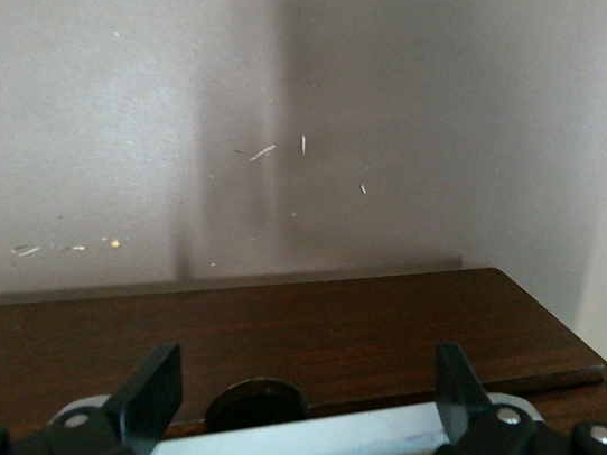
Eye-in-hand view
move to the white bar near (x=344, y=434) in tool frame: Right 1.3 cm, down 0.8 cm, back 3.5 cm.
